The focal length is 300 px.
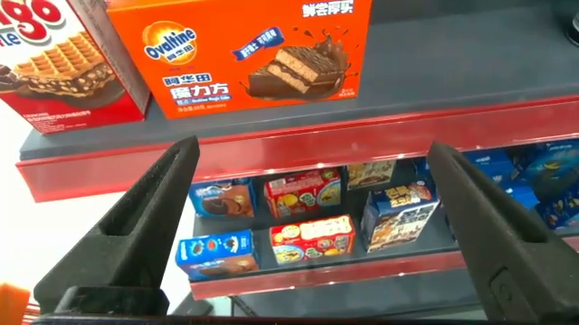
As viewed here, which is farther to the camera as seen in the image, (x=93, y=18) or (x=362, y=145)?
(x=362, y=145)

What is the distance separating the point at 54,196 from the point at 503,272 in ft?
1.14

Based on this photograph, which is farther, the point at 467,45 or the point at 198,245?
the point at 198,245

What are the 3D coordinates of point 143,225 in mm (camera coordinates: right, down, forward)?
(-39, 16, 80)

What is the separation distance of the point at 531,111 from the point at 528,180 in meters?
0.44

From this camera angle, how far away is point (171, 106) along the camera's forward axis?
0.852 ft

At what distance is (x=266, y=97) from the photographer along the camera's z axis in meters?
0.25

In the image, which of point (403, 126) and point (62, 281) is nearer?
point (62, 281)

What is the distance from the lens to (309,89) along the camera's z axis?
25.2 centimetres

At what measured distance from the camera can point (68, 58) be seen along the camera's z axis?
0.711ft

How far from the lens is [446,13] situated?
1.141 feet

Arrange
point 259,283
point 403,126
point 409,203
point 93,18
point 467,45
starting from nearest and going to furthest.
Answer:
1. point 93,18
2. point 403,126
3. point 467,45
4. point 409,203
5. point 259,283

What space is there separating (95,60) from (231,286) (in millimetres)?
504

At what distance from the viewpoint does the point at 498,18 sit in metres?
0.34

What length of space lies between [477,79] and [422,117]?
0.07 m

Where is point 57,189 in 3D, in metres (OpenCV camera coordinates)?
(-0.219, 0.022, 0.280)

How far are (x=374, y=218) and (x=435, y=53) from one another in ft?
0.94

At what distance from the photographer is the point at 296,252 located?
22.60 inches

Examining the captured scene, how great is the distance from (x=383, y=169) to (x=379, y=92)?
1.227 feet

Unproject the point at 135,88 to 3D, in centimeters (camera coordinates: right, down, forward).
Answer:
(-13.4, -6.9, 25.9)

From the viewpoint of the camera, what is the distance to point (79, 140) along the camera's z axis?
0.27 metres

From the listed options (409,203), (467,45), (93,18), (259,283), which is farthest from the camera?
(259,283)

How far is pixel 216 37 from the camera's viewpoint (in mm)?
207
